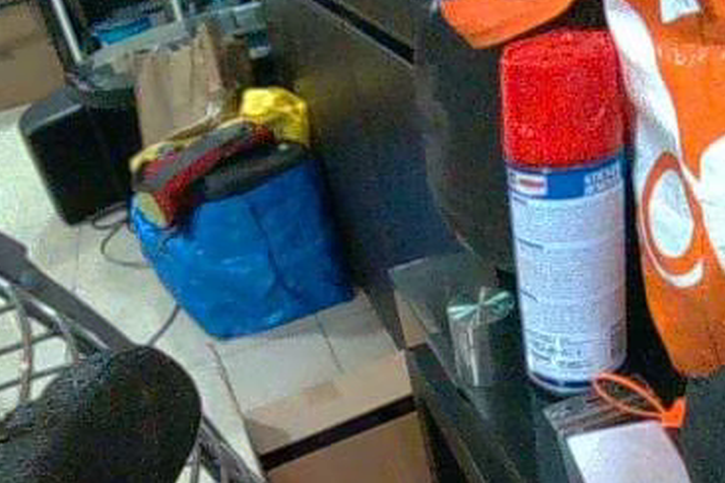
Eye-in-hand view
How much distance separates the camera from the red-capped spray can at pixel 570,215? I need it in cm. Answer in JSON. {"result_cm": 38.2}
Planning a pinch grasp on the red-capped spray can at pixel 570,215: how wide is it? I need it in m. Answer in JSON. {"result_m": 0.055}
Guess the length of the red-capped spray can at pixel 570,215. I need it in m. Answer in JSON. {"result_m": 0.188}
